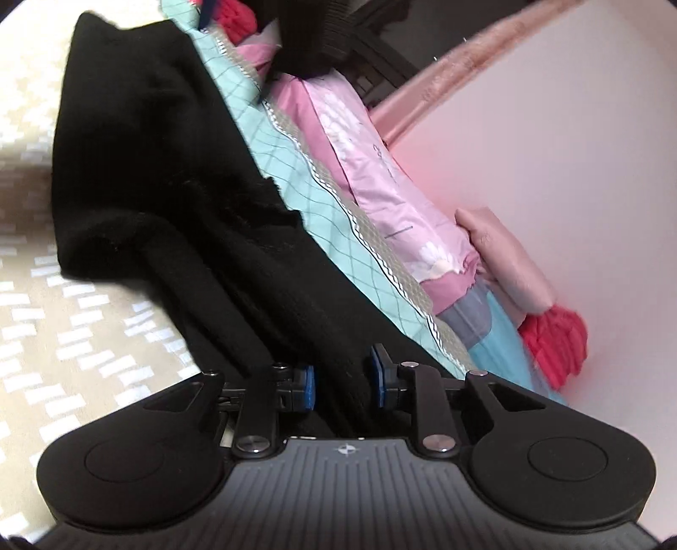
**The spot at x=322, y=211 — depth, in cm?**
That's 25.2 cm.

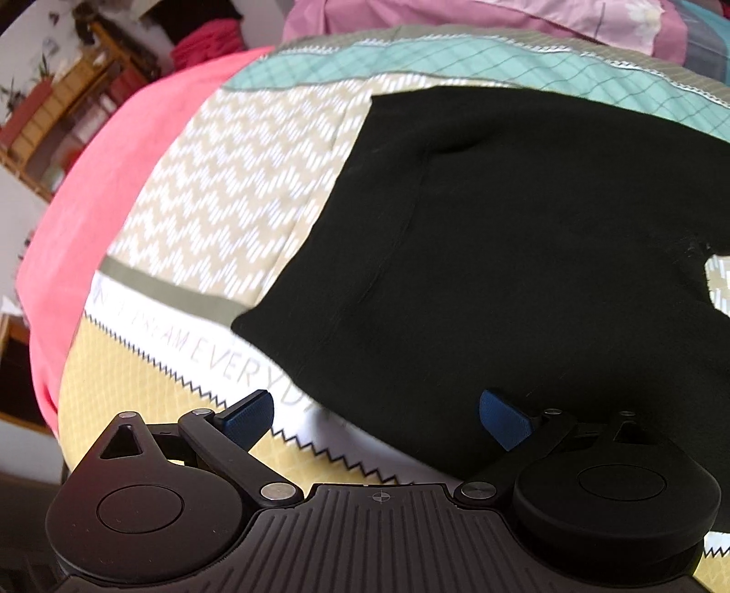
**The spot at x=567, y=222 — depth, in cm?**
That's 18.6 cm.

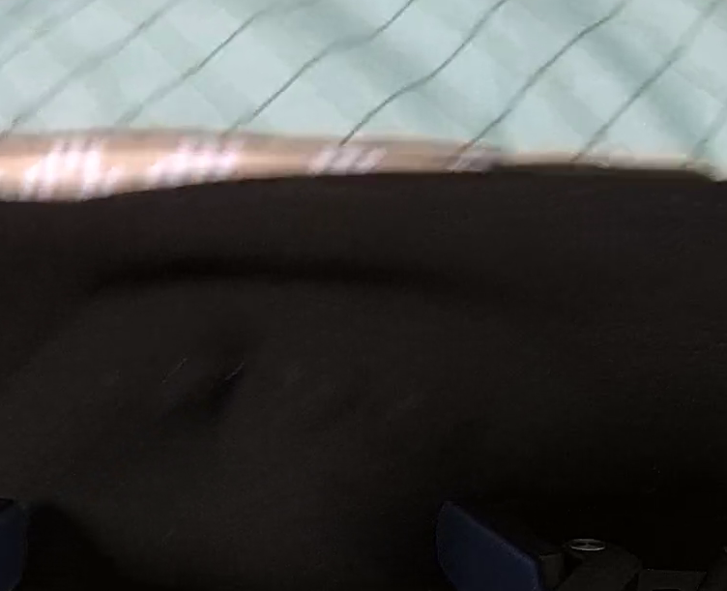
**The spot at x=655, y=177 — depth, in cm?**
That's 20.0 cm.

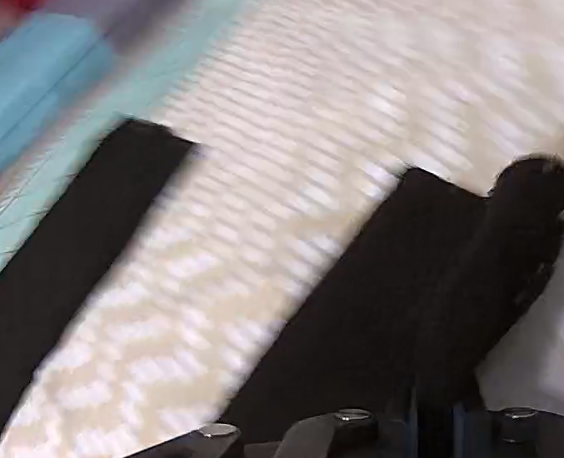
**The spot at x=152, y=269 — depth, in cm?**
That's 27.3 cm.

